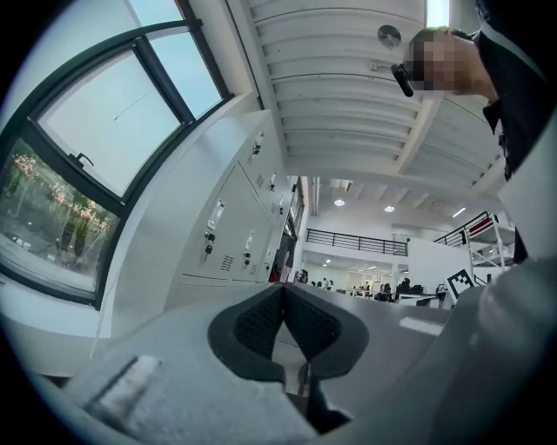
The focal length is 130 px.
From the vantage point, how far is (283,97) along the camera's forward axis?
1287 mm

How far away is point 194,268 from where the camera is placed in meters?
0.349

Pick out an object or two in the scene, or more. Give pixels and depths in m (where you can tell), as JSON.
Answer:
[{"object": "window", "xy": [96, 175]}, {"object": "lockers", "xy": [229, 233], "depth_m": 0.504}]

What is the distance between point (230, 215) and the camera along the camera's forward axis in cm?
49.4

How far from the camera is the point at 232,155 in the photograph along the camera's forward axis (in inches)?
17.89

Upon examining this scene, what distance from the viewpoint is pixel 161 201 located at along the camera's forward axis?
45.4cm

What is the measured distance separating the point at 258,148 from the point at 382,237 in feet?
26.062

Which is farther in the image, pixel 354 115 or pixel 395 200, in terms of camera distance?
pixel 395 200

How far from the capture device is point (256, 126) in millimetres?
546

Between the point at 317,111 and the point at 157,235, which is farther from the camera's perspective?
the point at 317,111

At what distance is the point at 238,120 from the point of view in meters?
0.644

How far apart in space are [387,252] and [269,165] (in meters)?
8.157

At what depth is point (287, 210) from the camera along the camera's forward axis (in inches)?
51.70

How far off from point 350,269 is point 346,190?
4.266 metres

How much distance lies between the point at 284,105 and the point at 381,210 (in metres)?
7.470

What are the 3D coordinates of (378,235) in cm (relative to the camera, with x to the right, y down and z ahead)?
(526.5, 95.2, 608.5)

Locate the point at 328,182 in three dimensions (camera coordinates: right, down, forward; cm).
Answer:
(232.1, -173.4, 596.2)

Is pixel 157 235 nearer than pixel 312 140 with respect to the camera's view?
Yes
